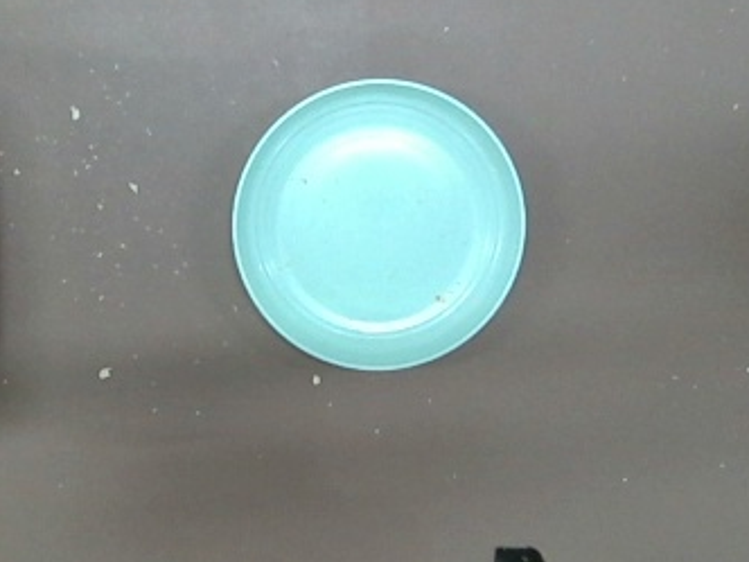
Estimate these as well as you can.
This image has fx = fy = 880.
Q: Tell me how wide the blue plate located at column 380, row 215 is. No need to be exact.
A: 0.20 metres.
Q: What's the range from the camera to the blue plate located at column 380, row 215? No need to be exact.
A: 0.61 metres.
